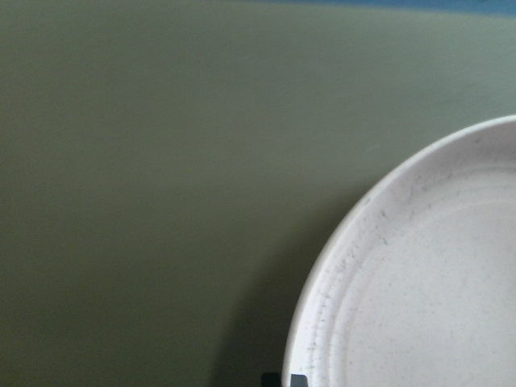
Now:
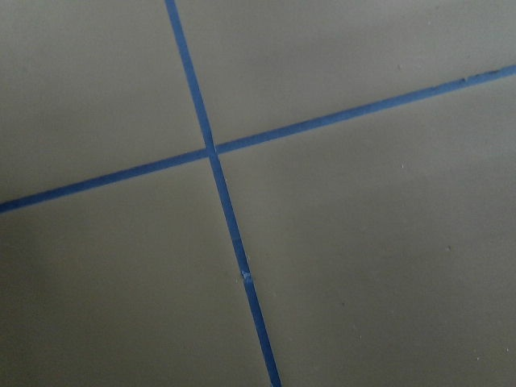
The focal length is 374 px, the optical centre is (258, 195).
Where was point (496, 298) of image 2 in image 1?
out of view
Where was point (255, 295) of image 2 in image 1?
out of view
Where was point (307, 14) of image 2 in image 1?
out of view
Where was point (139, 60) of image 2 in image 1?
out of view
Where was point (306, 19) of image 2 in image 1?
out of view
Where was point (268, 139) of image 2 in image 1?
out of view
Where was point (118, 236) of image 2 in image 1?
out of view
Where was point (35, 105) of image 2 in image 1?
out of view
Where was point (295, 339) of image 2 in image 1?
out of view
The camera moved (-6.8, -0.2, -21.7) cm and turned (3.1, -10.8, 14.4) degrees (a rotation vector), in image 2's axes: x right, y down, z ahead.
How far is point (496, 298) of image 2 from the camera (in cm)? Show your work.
Same point in image 1: out of view, so can't triangulate
Depth by eye ≈ 37.3 cm
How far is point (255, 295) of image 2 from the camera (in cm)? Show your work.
Same point in image 1: out of view, so can't triangulate
Depth by eye ≈ 38.1 cm
